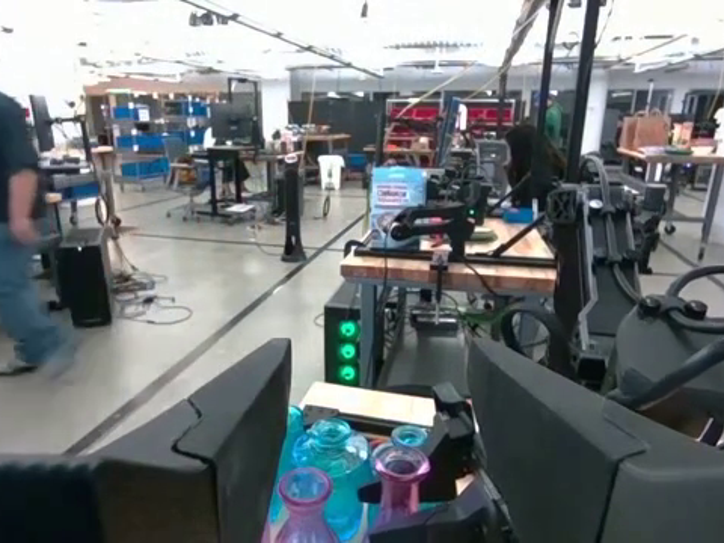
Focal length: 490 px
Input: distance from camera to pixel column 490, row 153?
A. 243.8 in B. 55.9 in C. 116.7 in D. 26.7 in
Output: C.
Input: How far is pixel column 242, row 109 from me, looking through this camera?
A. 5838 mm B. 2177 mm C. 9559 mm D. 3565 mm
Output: A.
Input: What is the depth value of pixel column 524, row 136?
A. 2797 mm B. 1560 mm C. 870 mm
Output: A.
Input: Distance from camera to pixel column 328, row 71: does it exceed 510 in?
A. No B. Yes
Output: A.
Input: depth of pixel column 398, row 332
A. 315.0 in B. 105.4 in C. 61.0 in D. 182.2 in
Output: B.
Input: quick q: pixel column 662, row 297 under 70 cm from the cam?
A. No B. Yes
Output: B.
